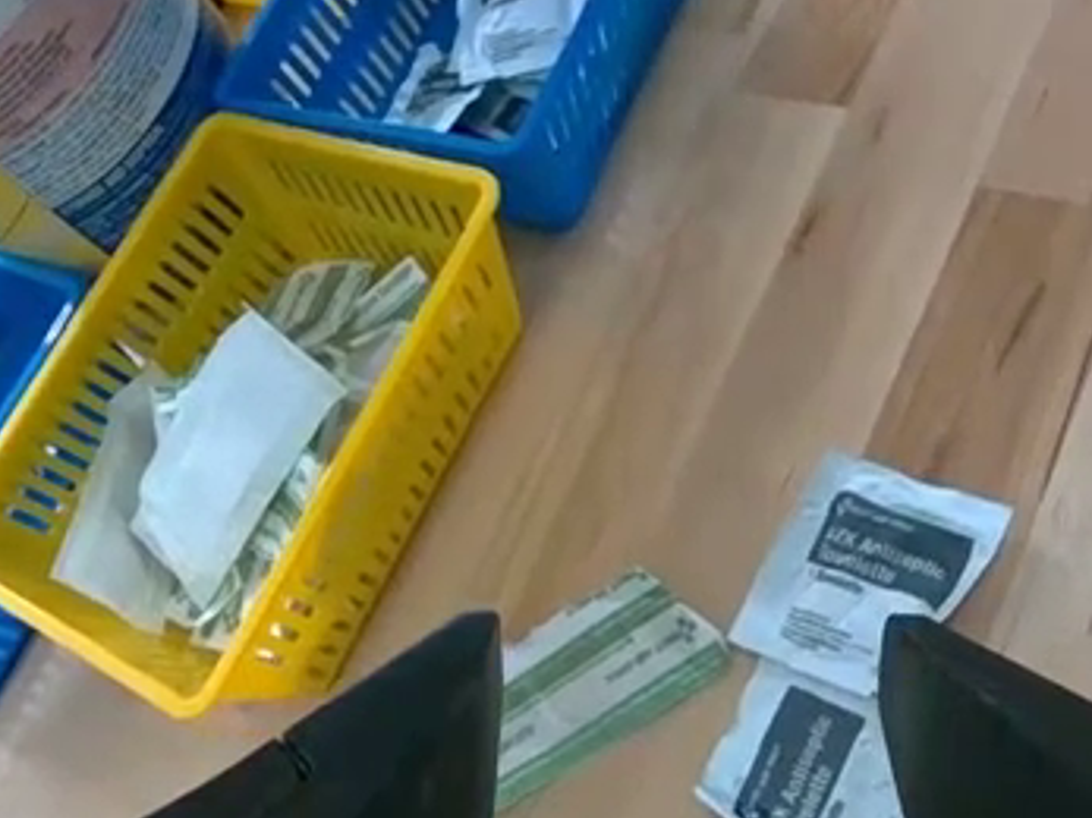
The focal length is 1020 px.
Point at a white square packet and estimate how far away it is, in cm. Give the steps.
Location: (885, 549)
Edges: (819, 678), (917, 481)
Span in pixels = sqrt((917 - 819)^2 + (678 - 481)^2) = 220 px
True span: about 5.4 cm
Distance from the camera = focal length * true span / span in pixels = 1020 * 5.4 / 220 = 25.0 cm
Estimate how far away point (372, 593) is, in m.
0.284
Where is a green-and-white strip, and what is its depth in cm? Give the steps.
Location: (627, 652)
Edges: (549, 620), (618, 736)
Span in pixels = sqrt((618 - 549)^2 + (736 - 620)^2) = 135 px
True span: about 3.5 cm
Distance from the camera = focal length * true span / span in pixels = 1020 * 3.5 / 135 = 26.4 cm
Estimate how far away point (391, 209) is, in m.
0.291
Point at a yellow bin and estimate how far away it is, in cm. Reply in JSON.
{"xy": [275, 196], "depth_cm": 32.0}
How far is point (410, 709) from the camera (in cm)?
8.1
